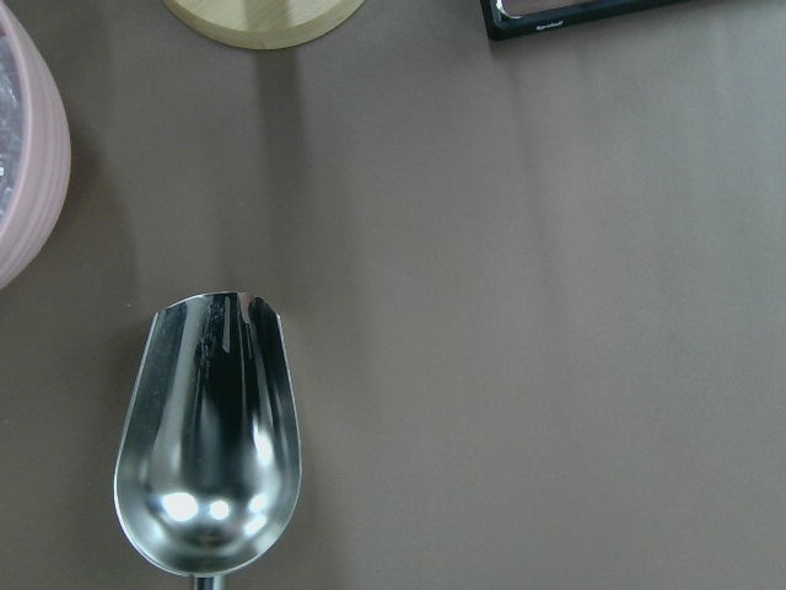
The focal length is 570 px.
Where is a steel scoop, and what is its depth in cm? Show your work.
Pixel: (209, 460)
Endpoints: (126, 422), (298, 456)
Size in pixels = √((298 − 126)² + (456 − 422)²) = 175 px
Physical size ≈ 9.5 cm
Distance = focal length × physical size ÷ size in pixels = 570 × 9.5 ÷ 175 = 30.9 cm
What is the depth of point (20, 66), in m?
0.241
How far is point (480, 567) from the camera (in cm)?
34.1
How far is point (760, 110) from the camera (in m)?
0.347
